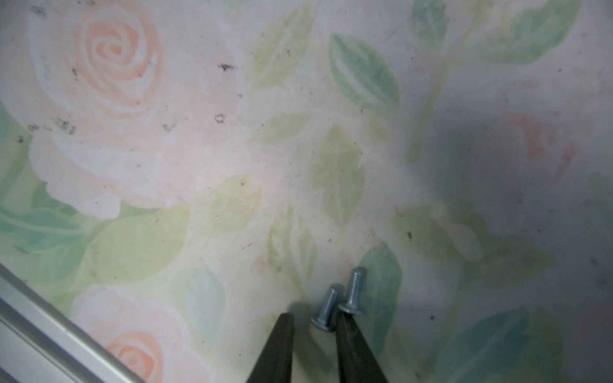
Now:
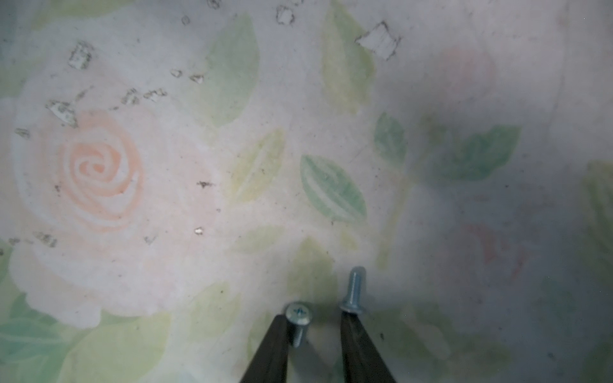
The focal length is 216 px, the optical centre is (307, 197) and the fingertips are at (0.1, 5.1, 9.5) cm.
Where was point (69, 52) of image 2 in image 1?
out of view
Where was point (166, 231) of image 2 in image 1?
[186, 119]
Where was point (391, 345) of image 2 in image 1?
[419, 245]
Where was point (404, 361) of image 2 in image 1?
[432, 262]
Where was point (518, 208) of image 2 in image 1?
[570, 96]
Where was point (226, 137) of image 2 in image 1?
[250, 14]
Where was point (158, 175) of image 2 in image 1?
[178, 56]
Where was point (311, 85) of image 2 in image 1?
out of view
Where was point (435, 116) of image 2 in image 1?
out of view
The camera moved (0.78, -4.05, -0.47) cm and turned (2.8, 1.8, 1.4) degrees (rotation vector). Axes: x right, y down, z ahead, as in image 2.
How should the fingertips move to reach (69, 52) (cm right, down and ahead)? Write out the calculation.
Match in image 1: out of view, so can't triangulate
Estimated depth ≈ 9.7 cm
Right of the camera ≈ -10.7 cm
Down from the camera ≈ -6.1 cm
Offset = (right, down, depth) - fingertips = (-10.7, -6.1, 9.7) - (0.1, 5.1, 9.5) = (-10.8, -11.2, 0.2) cm
Between the fingers? no
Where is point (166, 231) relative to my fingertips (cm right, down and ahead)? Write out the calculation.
Match in image 1: (186, 119)
Lens distortion: small
Corrected for the turn = (186, 119) rotated by (-2.8, -1.8, -1.4) degrees = (177, 132)
Parallax in y = 132 - 231 = -99 px
Pixels from centre = 132 - 197 = -65 px
Depth = (focal length · move down - pixels from centre · move ahead) / parallax = (216 · (-4.05) - (-65) · (-0.47)) / (-99) = (-874.8 - 30.55) / (-99) = -905.35 / (-99) = 9.1 cm
Right of the camera = (x - centre x) · depth / focal length = (166 - 307) · 9.1 / 216 = -5.9 cm
Down from the camera = (y - centre y) · depth / focal length = (231 - 197) · 9.1 / 216 = 1.4 cm
Offset = (right, down, depth) - fingertips = (-5.9, 1.4, 9.1) - (0.1, 5.1, 9.5) = (-6.0, -3.7, -0.4) cm
Between the fingers? no
